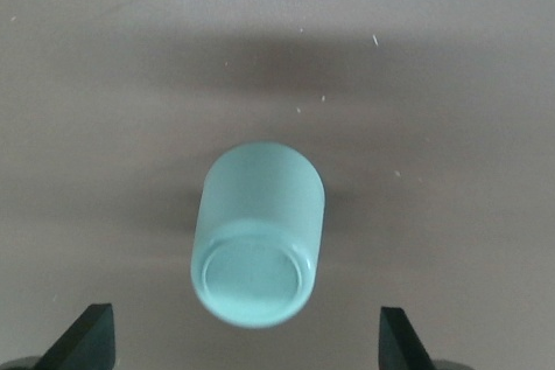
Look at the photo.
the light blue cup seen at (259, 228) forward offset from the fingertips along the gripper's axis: 3 cm
